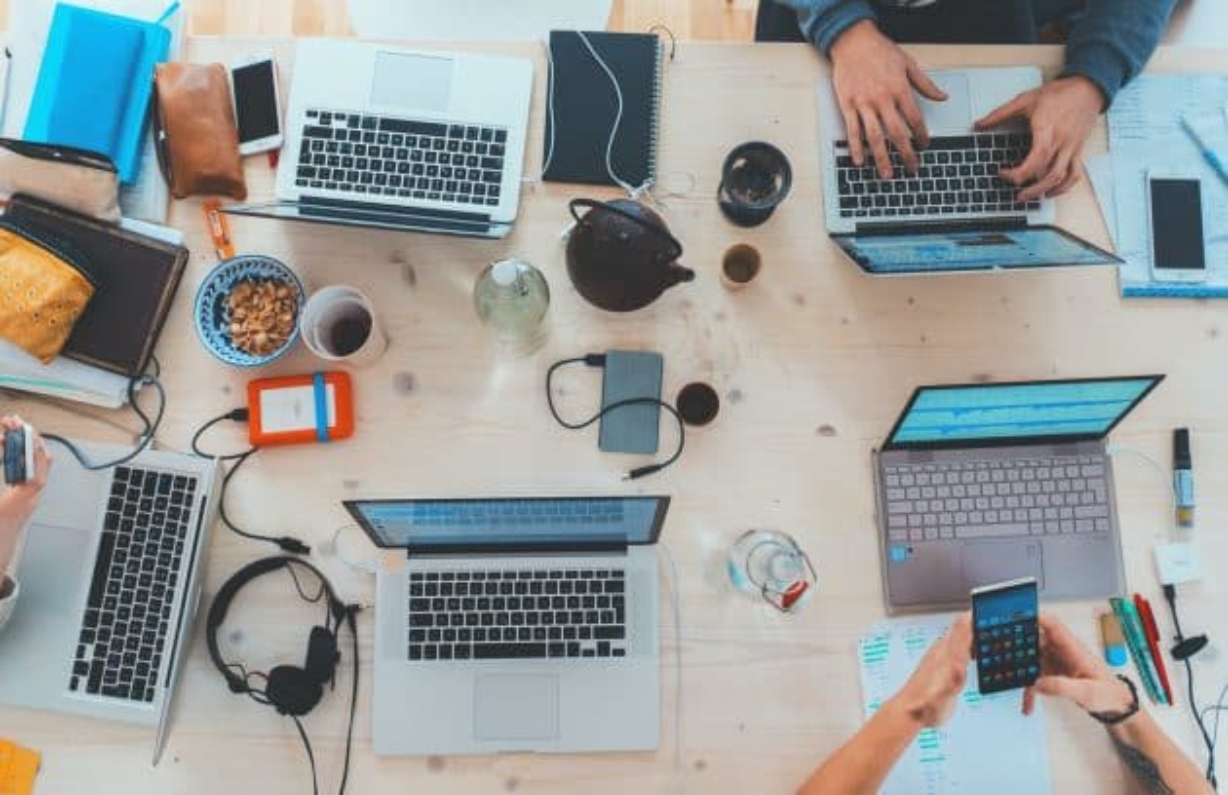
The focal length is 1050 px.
distance camera the surface at x=115, y=215
Measure in metres. Reply in plain English. The distance from the camera to the surface at x=115, y=215 comes out to 1.36 m.
distance camera the leather zipper pouch at pixel x=197, y=131
Measure in metres. Reply in plain English. The distance from the camera to the leather zipper pouch at pixel x=197, y=131 comes out to 1.36 m.
distance camera the black notebook at pixel x=601, y=108
Measure in metres. Reply in plain English. The distance from the camera to the black notebook at pixel x=601, y=108 comes out to 1.42 m.
distance camera the silver laptop at pixel x=517, y=622
Measure in metres. Reply in plain English. The distance from the camera to the silver laptop at pixel x=517, y=622 comes out to 1.31 m.
distance camera the laptop keyboard at pixel x=133, y=585
Measure in metres. Reply in plain English. The distance from the camera to the laptop keyboard at pixel x=133, y=585 comes out to 1.28 m.
distance camera the silver laptop lid at pixel x=511, y=525
Measure in metres. Reply in plain English. The distance from the camera to the silver laptop lid at pixel x=511, y=525 comes out to 1.25 m.
How big is the depth gap between the surface at x=398, y=2 and the black cable at pixel x=611, y=408 (metres)? Reply in plain English. From the camera, the surface at x=398, y=2 is more distant than the black cable at pixel x=611, y=408 by 0.33 m.
